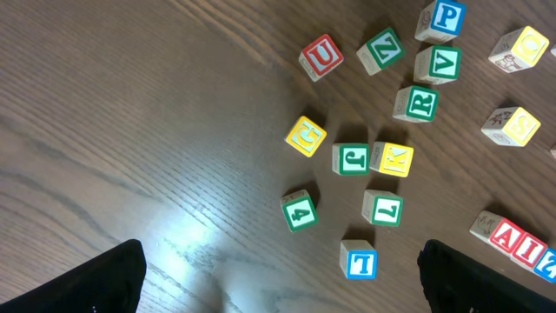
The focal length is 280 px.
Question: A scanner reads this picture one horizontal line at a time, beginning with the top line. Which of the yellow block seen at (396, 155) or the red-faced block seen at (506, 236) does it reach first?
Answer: The yellow block.

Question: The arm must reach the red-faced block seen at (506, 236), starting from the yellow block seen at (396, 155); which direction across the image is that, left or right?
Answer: Right.

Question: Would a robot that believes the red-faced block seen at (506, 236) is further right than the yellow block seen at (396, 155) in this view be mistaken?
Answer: No.

